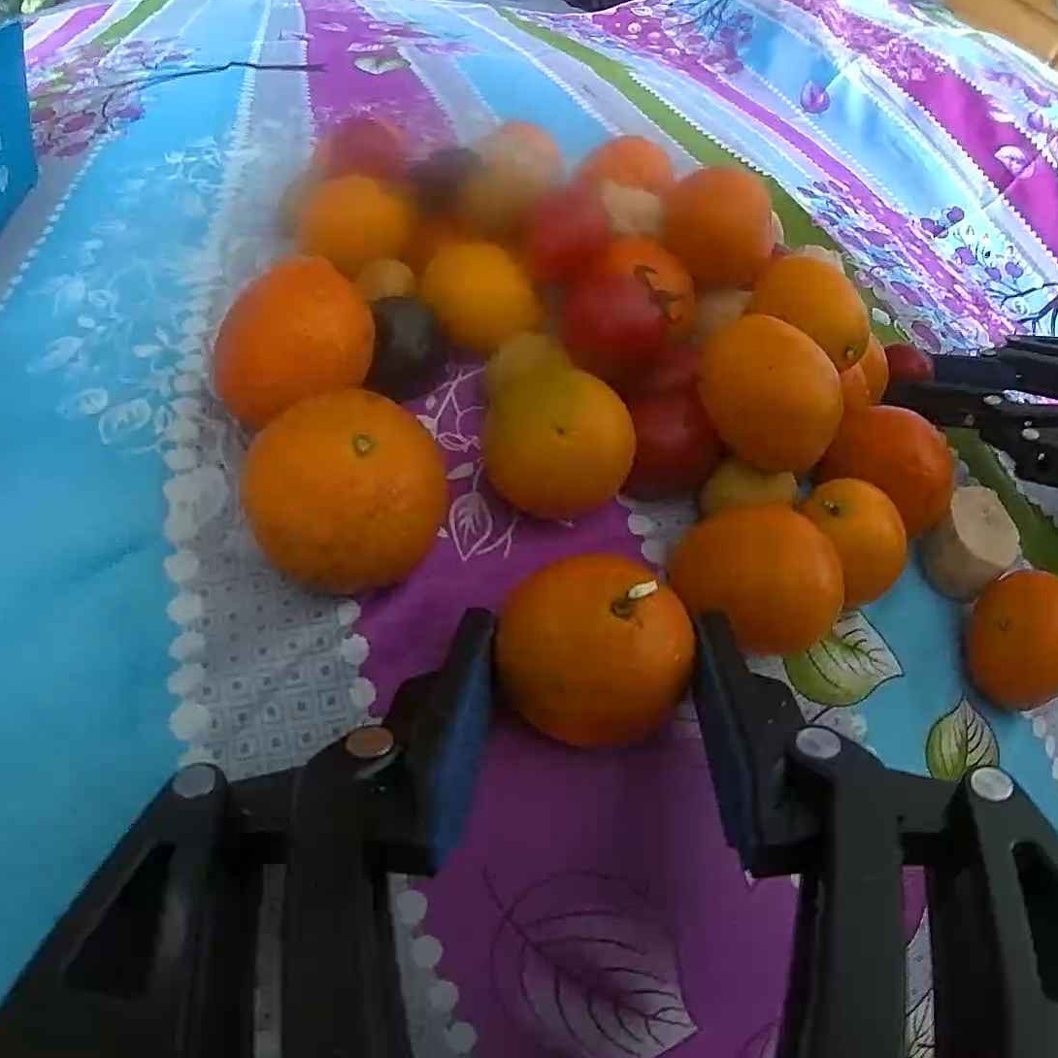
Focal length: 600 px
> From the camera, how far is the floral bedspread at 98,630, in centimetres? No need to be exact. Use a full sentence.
The floral bedspread at 98,630 is at a depth of 8 cm.
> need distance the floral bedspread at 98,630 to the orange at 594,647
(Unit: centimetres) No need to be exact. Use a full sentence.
The distance from the floral bedspread at 98,630 to the orange at 594,647 is 10 cm.
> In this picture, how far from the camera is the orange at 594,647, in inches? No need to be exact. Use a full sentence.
Relative to the camera, the orange at 594,647 sits at a depth of 4 in.
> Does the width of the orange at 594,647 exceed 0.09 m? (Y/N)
N
